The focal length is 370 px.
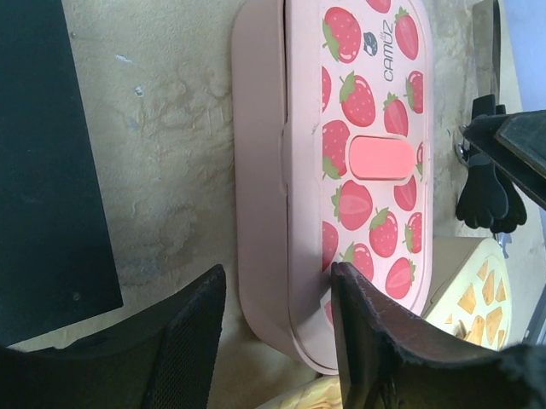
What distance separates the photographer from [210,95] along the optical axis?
0.569 ft

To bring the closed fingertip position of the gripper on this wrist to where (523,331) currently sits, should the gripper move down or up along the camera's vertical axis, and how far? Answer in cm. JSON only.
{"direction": "down", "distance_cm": 13.7}

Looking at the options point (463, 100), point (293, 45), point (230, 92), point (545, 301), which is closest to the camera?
point (293, 45)

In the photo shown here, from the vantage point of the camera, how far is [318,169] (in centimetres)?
14.1

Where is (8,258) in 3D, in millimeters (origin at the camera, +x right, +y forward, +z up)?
(-73, 107, -15)

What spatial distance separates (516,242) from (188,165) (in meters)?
0.431

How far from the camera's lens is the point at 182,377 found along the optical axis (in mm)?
86

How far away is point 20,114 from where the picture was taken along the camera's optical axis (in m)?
0.109

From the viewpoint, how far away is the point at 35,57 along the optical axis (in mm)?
112

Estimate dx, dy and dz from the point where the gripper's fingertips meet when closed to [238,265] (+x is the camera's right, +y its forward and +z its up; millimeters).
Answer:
(-21, 34, -4)

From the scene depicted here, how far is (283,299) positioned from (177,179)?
0.229 ft

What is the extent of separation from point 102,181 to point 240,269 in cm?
6.7

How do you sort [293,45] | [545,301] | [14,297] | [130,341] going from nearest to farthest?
[130,341] < [14,297] < [293,45] < [545,301]

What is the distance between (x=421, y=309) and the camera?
0.191m

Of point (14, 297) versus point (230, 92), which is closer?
point (14, 297)

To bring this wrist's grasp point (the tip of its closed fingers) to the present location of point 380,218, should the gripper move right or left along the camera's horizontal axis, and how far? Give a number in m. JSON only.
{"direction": "right", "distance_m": 0.045}

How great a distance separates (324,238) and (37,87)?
106mm

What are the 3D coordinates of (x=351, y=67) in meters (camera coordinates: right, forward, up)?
(0.033, 0.153, 0.058)

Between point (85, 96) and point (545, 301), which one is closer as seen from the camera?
point (85, 96)

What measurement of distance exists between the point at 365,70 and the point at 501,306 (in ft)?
0.740

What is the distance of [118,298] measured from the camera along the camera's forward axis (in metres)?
0.124

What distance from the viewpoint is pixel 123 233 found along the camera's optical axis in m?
0.150

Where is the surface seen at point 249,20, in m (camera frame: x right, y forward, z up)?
(-0.010, 0.157, 0.078)

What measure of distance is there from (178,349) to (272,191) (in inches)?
2.94

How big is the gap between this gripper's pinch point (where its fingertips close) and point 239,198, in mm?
39

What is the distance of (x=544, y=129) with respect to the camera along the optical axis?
0.481 feet

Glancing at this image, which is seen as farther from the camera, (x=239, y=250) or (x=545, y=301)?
(x=545, y=301)
